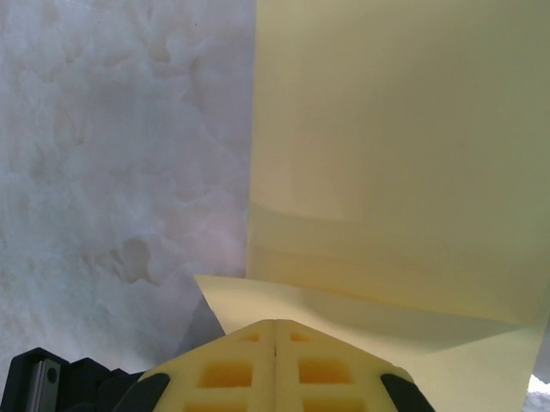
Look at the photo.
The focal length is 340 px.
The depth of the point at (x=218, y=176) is 138 millimeters.
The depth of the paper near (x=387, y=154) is 100 millimeters.
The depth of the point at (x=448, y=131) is 90 millimeters.
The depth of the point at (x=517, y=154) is 82 millimeters.
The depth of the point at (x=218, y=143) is 135 millimeters.
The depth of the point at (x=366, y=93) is 100 millimeters.
